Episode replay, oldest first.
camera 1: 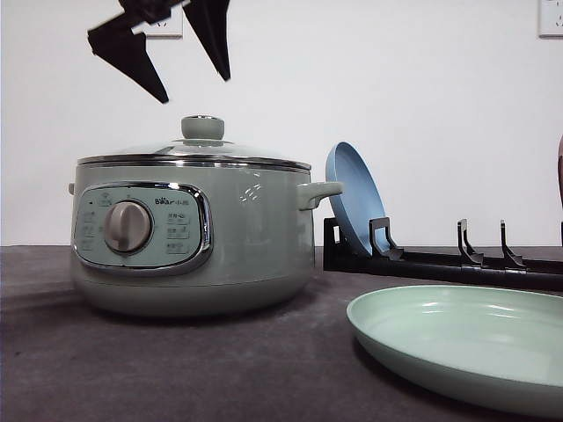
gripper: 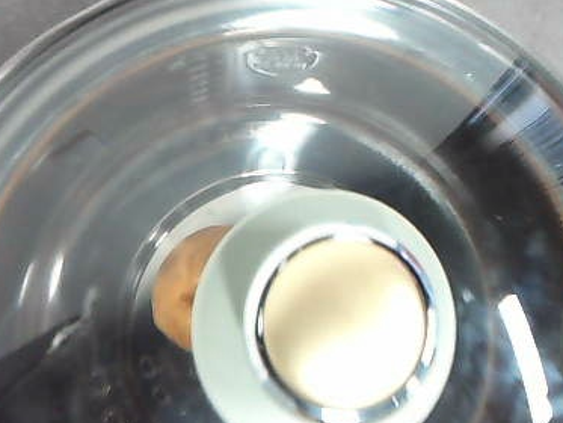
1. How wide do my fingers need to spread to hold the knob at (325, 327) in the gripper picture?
1.5 inches
